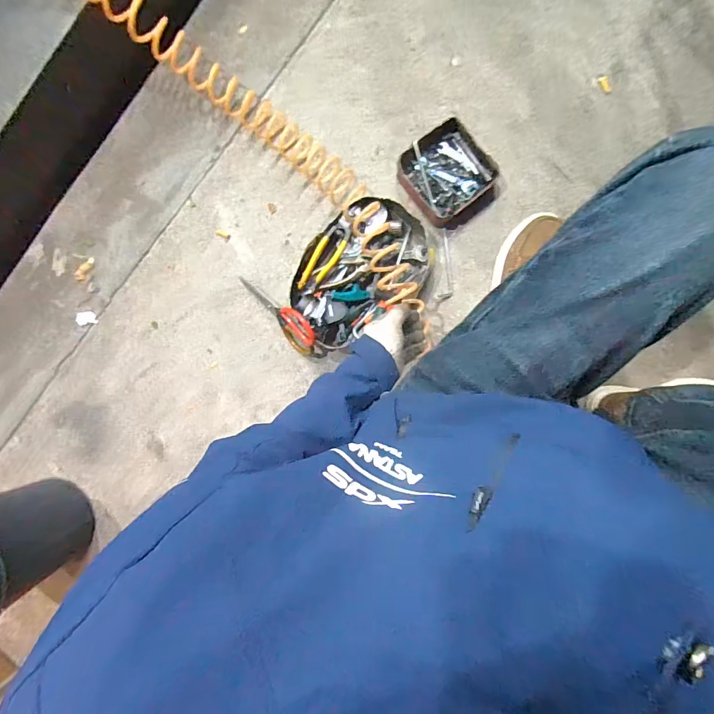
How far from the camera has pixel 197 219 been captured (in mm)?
857

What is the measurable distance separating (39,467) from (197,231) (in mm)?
665

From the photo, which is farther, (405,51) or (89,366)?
(89,366)

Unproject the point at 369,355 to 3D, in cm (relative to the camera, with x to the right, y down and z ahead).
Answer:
(1.7, -0.1, 54.6)

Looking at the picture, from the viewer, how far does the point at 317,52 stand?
2.653 ft

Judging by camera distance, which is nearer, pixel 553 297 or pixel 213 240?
pixel 553 297

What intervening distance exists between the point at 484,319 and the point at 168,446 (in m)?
0.79

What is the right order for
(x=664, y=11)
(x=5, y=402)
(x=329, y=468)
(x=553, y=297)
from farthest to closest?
1. (x=5, y=402)
2. (x=664, y=11)
3. (x=553, y=297)
4. (x=329, y=468)

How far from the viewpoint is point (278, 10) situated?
2.597ft

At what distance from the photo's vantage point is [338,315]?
31.90 inches

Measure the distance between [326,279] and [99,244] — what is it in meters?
0.53

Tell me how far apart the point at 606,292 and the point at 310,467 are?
0.29 meters

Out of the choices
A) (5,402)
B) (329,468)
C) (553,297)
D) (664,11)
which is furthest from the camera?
(5,402)

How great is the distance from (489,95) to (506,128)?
71mm

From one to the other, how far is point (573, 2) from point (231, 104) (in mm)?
695

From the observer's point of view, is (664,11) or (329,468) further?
(664,11)

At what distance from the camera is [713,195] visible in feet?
1.02

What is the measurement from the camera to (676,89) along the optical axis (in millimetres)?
772

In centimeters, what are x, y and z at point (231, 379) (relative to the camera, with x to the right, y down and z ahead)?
(-27.9, 4.9, 87.7)

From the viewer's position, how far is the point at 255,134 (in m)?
0.81

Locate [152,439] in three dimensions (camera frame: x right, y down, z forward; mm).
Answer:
(-472, 190, 915)

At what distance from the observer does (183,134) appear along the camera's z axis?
846mm

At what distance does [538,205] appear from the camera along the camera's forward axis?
80.5cm
